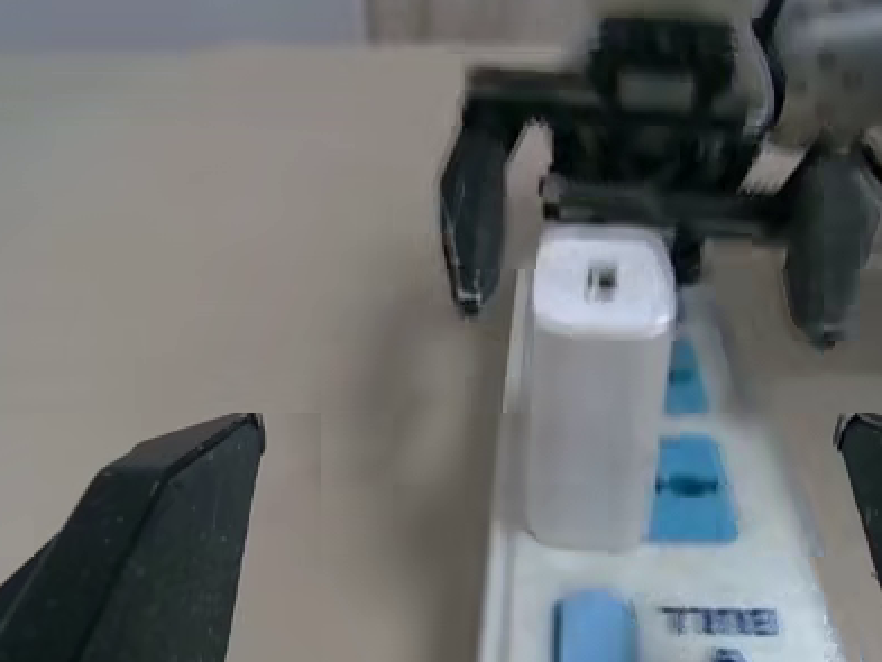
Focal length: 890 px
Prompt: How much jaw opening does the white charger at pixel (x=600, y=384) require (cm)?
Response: around 2.4 centimeters

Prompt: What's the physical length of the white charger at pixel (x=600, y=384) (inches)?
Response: around 2.4 inches

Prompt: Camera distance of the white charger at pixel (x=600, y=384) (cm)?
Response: around 14.8 centimeters

